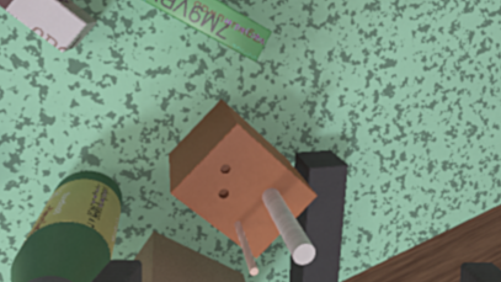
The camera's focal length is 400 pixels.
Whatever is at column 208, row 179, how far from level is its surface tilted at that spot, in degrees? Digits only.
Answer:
0
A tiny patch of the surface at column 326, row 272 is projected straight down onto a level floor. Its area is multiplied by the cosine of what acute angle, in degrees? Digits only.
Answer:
0
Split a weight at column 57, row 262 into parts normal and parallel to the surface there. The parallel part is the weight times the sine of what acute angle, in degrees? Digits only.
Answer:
67
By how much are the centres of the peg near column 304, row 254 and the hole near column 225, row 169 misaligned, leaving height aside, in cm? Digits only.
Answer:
3
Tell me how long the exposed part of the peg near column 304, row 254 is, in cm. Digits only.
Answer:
6
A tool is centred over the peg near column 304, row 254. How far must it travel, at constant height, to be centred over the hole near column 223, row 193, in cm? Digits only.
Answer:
3
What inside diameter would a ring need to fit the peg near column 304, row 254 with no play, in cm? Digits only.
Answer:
1
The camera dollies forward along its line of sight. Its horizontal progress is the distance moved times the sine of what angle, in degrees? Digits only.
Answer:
22
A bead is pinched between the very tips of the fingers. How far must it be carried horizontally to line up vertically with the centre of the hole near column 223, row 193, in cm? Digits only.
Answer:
3
